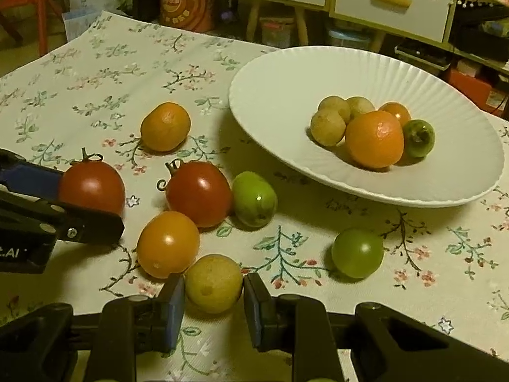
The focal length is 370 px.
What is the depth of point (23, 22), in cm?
161.3
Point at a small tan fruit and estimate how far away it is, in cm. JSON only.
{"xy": [214, 281], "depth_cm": 14.5}
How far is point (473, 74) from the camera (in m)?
0.899
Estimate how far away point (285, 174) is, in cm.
24.4
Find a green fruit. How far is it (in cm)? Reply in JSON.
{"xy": [254, 199], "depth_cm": 20.3}
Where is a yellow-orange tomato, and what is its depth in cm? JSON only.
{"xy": [168, 244], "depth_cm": 17.6}
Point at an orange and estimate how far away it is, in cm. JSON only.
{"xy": [166, 126], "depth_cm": 25.4}
